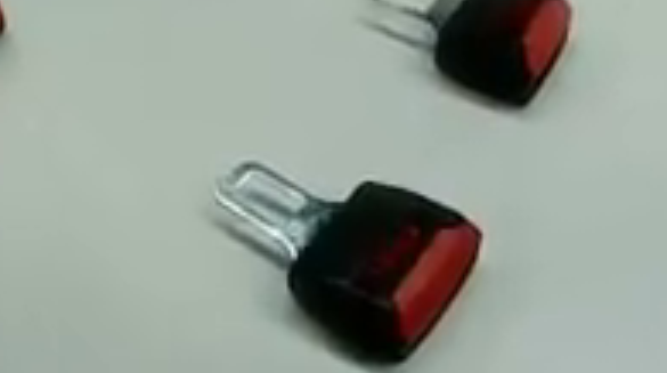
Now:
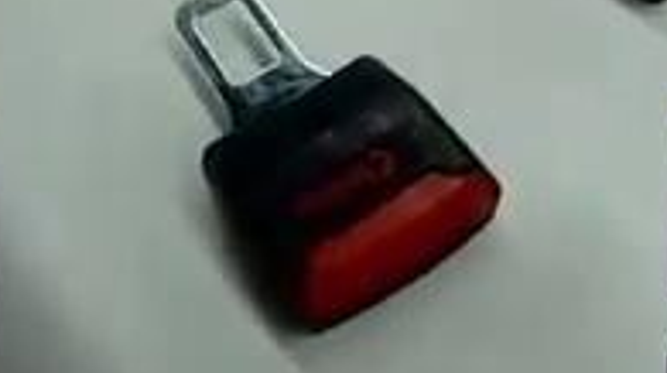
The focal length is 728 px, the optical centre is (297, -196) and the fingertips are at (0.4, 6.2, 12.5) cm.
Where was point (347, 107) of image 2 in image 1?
[375, 208]
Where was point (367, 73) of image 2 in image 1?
[373, 189]
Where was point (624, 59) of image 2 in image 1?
[516, 147]
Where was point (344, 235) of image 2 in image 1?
[402, 285]
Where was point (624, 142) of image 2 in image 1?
[537, 201]
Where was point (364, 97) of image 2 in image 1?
[382, 200]
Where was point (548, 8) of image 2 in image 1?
[454, 128]
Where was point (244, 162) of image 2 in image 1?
[320, 259]
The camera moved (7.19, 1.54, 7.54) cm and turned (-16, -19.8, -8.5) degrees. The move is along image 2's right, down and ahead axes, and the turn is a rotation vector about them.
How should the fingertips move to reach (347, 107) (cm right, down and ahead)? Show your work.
Match in image 1: (375, 208)
Lens distortion: significant, but it mostly cancels in the depth
Corrected for the turn = (375, 208) rotated by (16, 19.8, 8.5) degrees = (579, 18)
Disparity in x = 579 - 347 = 232 px
Pixels from centre = 579 - 297 = 282 px
Depth = (focal length × move right - pixels from centre × move ahead) / disparity = (728 × 7.19 - 282 × 7.54) / 232 = (5234.32 - 2126.28) / 232 = 3108.04 / 232 = 13.4 cm
Right of the camera ≈ 1.0 cm
Down from the camera ≈ 6.0 cm
From the fingertips = (right, down, depth) - fingertips = (1.0, 6.0, 13.4) - (0.4, 6.2, 12.5) = (0.6, -0.2, 0.9) cm
If I closed now, would that point be between the fingertips? maybe
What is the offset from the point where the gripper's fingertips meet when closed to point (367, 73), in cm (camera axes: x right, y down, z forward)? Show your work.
Match in image 1: (373, 189)
Lens distortion: significant, but it mostly cancels in the depth
Corrected for the turn = (373, 189) rotated by (16, 19.8, 8.5) degrees = (581, 2)
Disparity in x = 581 - 367 = 214 px
Pixels from centre = 581 - 297 = 284 px
Depth = (focal length × move right - pixels from centre × move ahead) / disparity = (728 × 7.19 - 284 × 7.54) / 214 = (5234.32 - 2141.36) / 214 = 3092.96 / 214 = 14.5 cm
Right of the camera ≈ 1.5 cm
Down from the camera ≈ 5.6 cm
From the fingertips = (right, down, depth) - fingertips = (1.5, 5.6, 14.5) - (0.4, 6.2, 12.5) = (1.1, -0.6, 2.0) cm
If I closed now, would that point be between the fingertips? no
